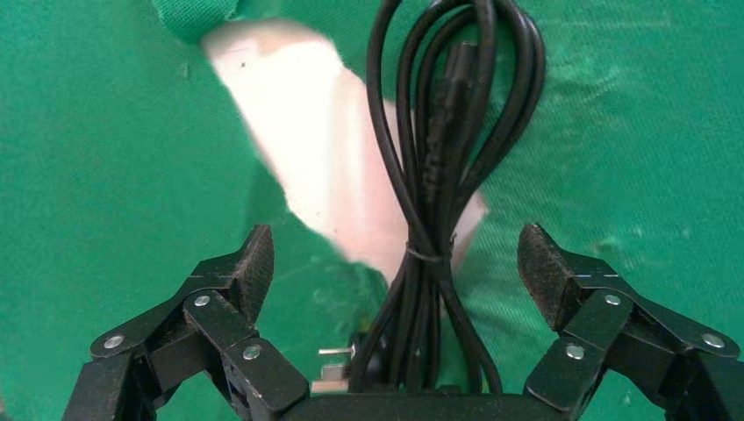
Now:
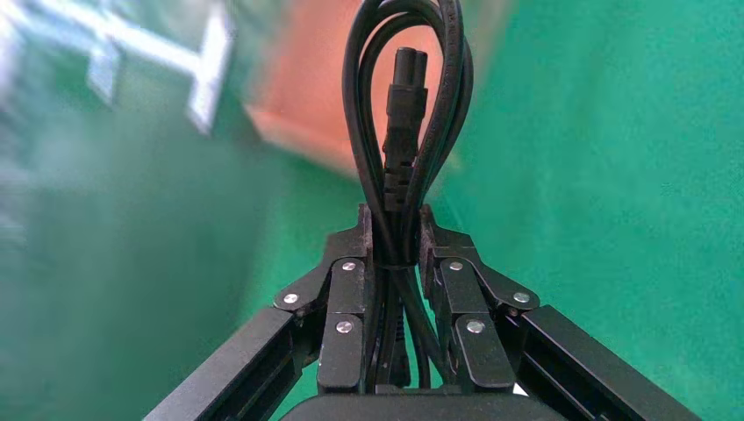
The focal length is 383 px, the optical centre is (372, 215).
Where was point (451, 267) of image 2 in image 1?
on the gripper
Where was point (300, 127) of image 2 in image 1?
out of view
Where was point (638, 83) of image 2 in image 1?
out of view
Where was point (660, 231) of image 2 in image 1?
out of view
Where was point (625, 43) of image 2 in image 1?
out of view
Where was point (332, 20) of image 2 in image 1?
out of view
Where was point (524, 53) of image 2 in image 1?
out of view
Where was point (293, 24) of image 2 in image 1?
out of view
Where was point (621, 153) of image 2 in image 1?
out of view
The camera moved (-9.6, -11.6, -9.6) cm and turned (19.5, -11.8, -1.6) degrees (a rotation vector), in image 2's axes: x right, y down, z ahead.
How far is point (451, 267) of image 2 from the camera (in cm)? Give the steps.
In image 1: it moves with the camera, so can't triangulate
Depth ≈ 11.9 cm
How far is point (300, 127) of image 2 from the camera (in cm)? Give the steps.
In image 1: out of view, so can't triangulate
Depth ≈ 39.2 cm
